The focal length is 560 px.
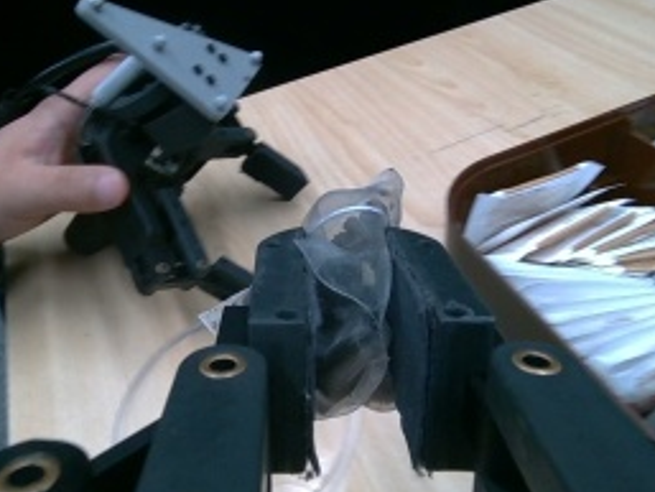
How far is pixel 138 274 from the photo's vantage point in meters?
0.253

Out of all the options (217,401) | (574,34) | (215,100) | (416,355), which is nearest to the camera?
(217,401)

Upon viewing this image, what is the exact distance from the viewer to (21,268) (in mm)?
338

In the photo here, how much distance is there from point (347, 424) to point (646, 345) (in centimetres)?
12.2

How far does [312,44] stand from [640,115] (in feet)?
3.258

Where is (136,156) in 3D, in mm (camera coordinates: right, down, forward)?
(-93, -43, 263)

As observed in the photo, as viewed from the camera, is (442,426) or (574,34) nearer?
(442,426)

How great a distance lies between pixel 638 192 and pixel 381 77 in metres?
0.234

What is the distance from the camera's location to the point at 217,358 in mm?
71

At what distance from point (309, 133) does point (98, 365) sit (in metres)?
0.224

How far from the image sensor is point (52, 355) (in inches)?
11.39

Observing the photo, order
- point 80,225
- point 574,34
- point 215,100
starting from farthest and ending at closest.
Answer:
point 574,34 > point 80,225 > point 215,100

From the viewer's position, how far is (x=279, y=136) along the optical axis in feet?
1.369

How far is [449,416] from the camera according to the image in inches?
3.17

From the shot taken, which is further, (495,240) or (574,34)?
(574,34)

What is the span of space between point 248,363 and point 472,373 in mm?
32

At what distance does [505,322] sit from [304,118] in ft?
0.852

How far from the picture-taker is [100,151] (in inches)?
10.12

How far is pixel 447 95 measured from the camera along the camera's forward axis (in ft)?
1.424

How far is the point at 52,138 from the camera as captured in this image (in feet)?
0.866

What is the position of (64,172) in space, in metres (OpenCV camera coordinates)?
(-0.122, -0.034, 0.249)

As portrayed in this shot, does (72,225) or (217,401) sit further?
(72,225)

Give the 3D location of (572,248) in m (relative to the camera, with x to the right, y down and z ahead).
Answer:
(0.113, 0.001, 0.263)
